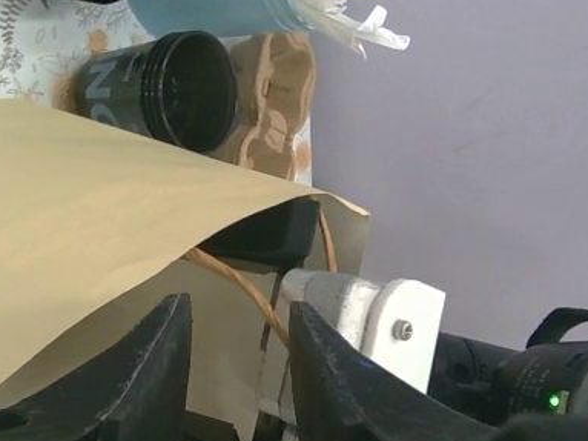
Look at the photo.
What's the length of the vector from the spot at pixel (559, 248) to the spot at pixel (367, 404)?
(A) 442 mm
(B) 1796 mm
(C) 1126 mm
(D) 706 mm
D

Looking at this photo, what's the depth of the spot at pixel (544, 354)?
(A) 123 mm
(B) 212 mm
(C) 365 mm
B

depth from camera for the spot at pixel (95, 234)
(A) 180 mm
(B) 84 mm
A

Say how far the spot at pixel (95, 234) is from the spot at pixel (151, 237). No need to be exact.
17 mm

